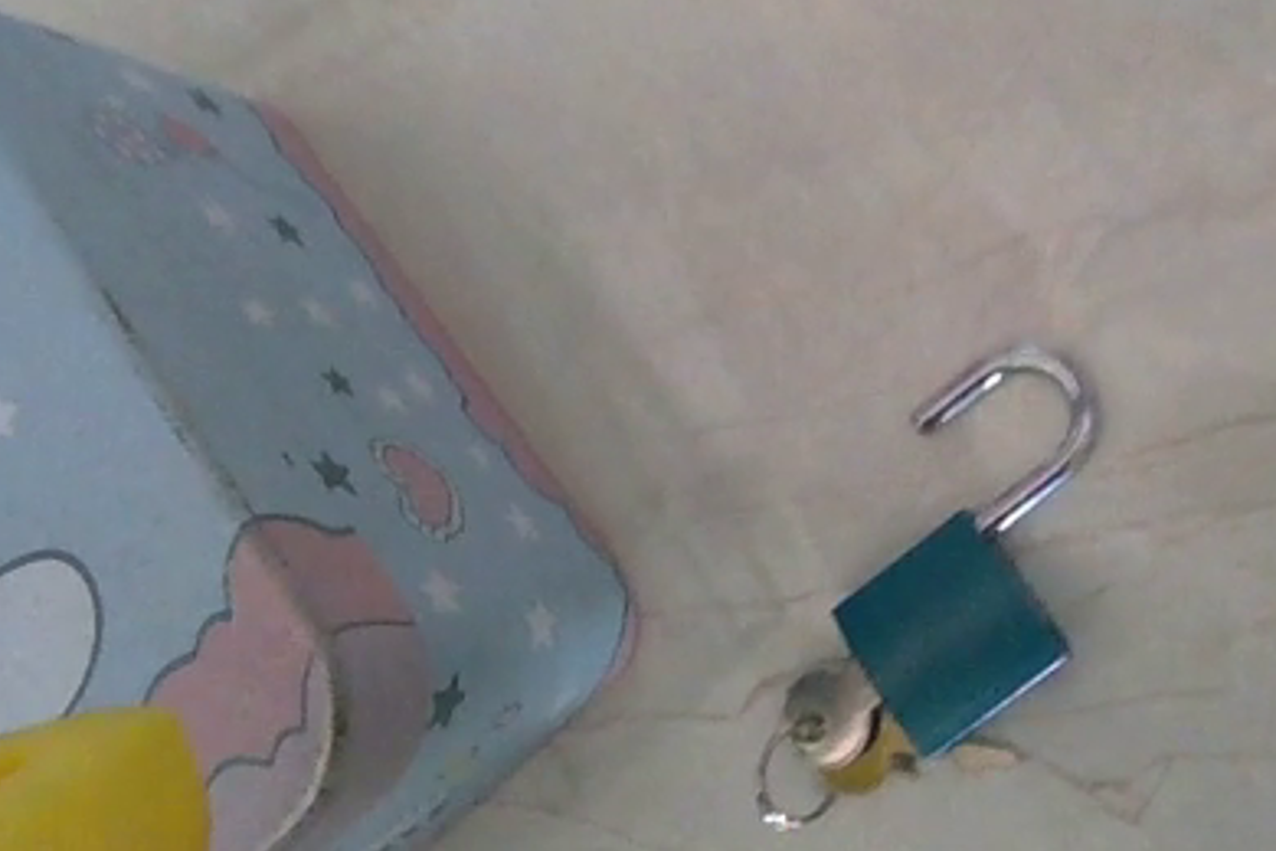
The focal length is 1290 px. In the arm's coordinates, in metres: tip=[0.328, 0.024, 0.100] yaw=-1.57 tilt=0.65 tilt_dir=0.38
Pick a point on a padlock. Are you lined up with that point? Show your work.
Padlock: pixel (953, 630)
Where the gripper would land if lowered straight down: (1008, 630)
Gap right in the image ≈ -0.008 m
Gap up in the image ≈ 0.000 m
Image right, in the arm's axes = (cos(yaw), sin(yaw)) = (cos(-1.57), sin(-1.57)) = (0.001, -1.000)
Image up, in the arm's axes = (-sin(yaw), cos(yaw)) = (1.000, 0.001)
Move = gap right * image right + gap up * image up = -0.008 * (0.001, -1.000) + 0.000 * (1.000, 0.001) = (0.000, 0.008) m
New position = tip + move = (0.328, 0.024) + (0.000, 0.008) = (0.328, 0.032) m
Length of the move = sqrt(0.000^2 + 0.008^2) = 0.008 m
Lined up (within 0.02 m)? 0.008 < 0.02, so yes
